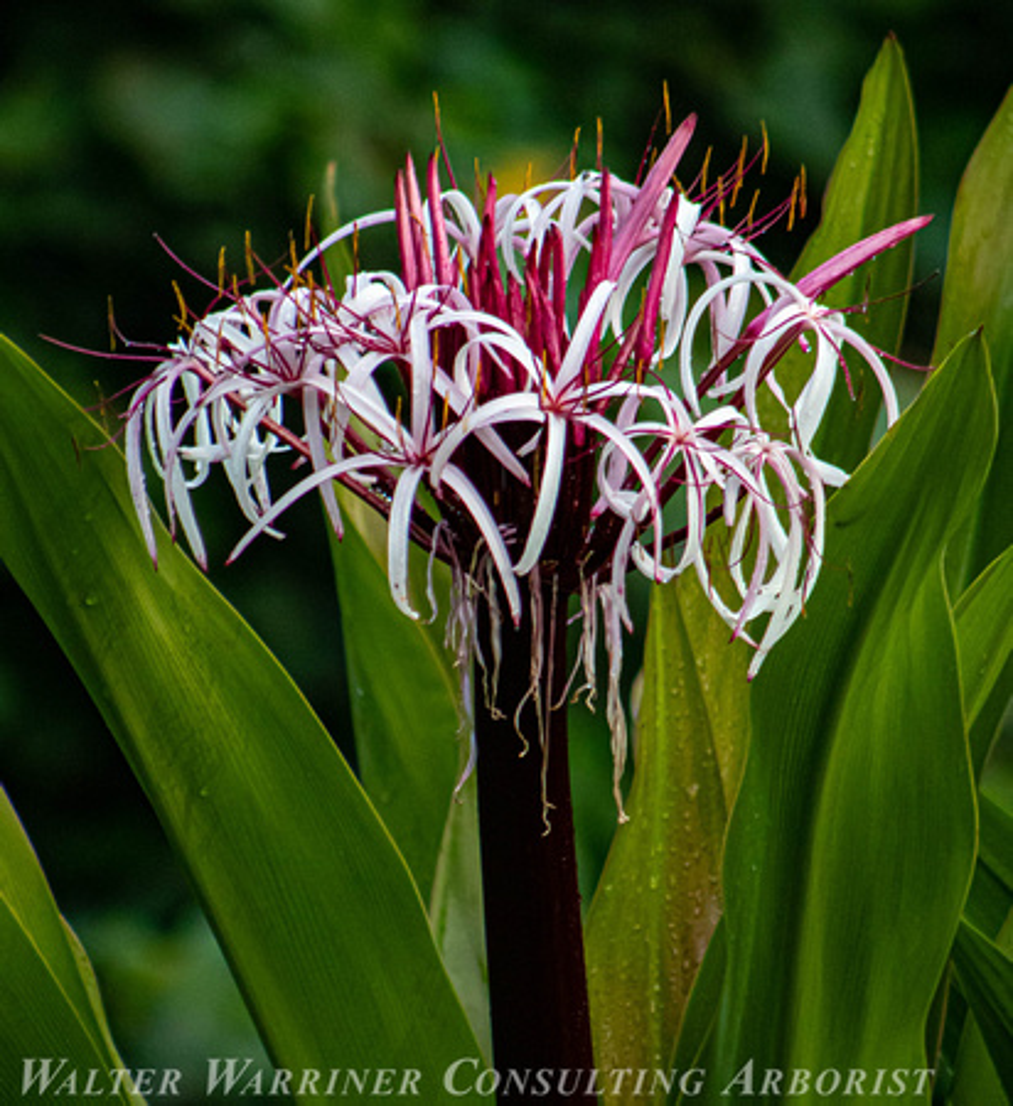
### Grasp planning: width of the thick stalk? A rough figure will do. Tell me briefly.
Looks like 3cm.

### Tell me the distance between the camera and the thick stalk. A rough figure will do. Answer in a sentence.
The depth is 70cm.

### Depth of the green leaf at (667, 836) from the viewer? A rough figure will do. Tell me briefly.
Around 87cm.

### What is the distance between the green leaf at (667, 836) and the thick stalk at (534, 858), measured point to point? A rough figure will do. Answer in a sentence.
That's roughly 18cm.

